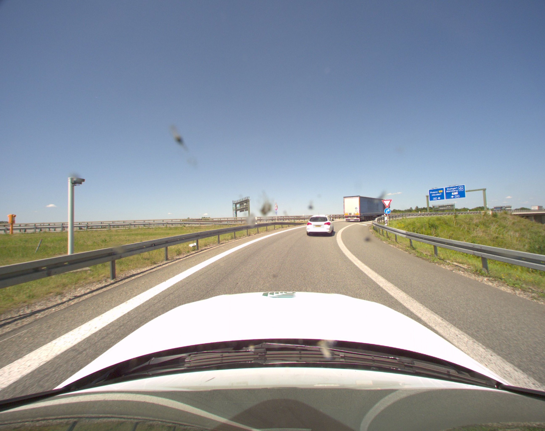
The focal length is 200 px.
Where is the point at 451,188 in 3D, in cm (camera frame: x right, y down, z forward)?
(5703, -832, 6657)

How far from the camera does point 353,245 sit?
9649 mm

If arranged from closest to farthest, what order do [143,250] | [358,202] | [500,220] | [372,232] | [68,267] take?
[68,267], [143,250], [372,232], [358,202], [500,220]

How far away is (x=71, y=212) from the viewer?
5.71 m

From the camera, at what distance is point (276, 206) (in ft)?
105

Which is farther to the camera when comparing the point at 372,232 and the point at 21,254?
the point at 372,232

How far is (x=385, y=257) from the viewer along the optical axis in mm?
7151

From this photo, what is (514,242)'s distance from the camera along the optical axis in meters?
36.1

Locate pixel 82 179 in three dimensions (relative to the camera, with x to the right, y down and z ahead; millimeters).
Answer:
(-5573, -980, 5851)

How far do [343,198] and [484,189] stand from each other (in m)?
57.7

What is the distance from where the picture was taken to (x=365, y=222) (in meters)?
28.5

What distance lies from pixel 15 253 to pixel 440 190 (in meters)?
90.4

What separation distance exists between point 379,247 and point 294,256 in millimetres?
4439

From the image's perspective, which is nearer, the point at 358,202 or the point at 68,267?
the point at 68,267

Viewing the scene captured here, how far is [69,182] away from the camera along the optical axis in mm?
5767

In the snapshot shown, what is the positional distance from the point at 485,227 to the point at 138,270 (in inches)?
2439

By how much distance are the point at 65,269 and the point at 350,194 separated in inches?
1241

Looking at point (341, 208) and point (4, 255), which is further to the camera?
point (341, 208)

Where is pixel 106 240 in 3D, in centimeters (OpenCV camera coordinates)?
(-1020, 153, 1221)

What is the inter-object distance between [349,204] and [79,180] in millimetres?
31134

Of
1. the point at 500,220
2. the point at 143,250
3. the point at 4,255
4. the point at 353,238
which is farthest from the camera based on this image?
the point at 500,220

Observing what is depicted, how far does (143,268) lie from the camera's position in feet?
18.3

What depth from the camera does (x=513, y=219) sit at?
2104 inches
